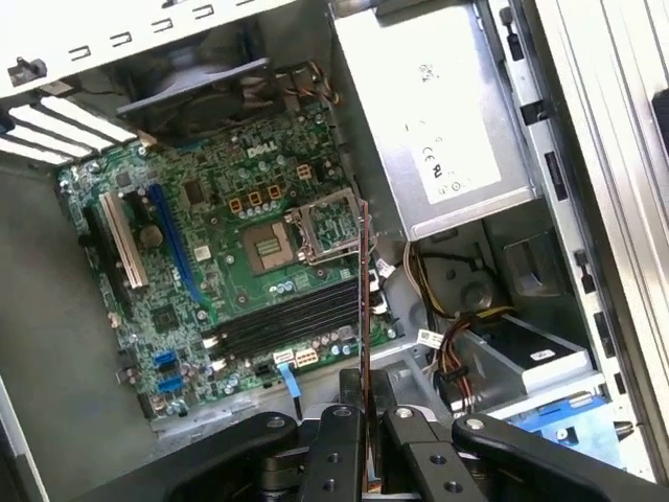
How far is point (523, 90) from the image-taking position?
0.720 ft

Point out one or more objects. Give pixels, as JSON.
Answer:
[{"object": "ram", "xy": [365, 303]}]

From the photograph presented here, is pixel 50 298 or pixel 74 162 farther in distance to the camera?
pixel 74 162

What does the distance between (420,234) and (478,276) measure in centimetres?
18.1

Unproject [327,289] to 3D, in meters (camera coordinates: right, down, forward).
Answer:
(-0.007, 0.030, 0.369)

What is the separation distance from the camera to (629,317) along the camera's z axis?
221 mm

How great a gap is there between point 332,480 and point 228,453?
27 mm

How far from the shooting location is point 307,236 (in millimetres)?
365

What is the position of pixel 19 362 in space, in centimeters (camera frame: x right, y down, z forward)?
(-20.5, 7.0, 26.6)

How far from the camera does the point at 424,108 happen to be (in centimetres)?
22.9

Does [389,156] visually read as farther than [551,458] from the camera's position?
Yes

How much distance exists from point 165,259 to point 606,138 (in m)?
0.34

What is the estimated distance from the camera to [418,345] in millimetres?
382

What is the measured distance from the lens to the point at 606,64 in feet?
1.25

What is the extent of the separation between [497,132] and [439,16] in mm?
71

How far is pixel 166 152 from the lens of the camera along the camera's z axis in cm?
36.6

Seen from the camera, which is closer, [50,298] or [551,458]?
[551,458]

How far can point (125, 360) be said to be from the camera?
0.37 meters
